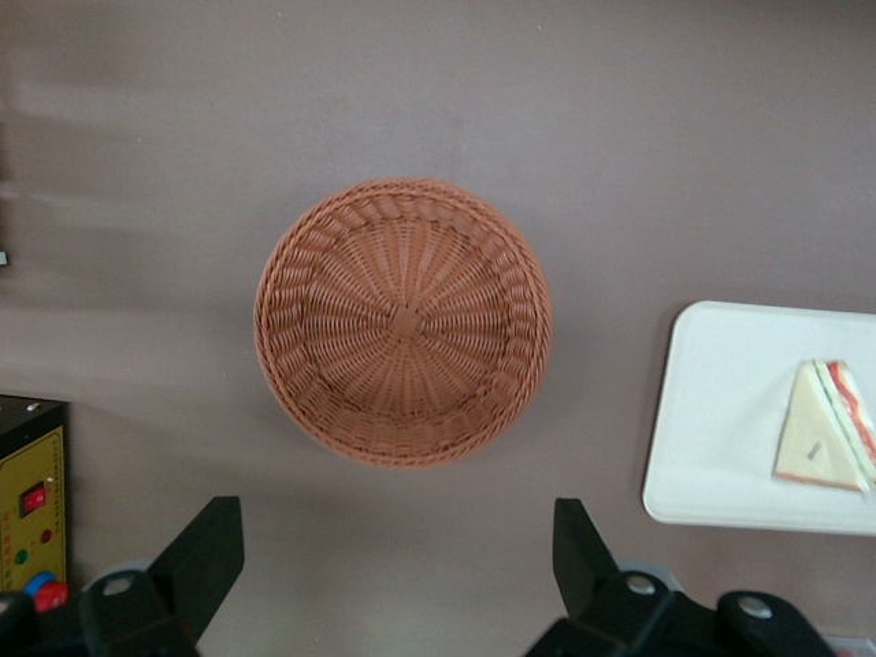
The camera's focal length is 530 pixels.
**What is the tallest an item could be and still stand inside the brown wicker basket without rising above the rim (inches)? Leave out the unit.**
1.9

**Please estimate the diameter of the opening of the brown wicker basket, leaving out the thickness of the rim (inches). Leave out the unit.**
10.8

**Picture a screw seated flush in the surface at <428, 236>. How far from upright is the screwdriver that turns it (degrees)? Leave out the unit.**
4

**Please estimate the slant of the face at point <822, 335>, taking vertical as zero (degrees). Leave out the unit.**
90

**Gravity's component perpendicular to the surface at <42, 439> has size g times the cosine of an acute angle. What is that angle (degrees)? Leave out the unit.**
89

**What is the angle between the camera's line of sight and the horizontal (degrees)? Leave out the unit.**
78

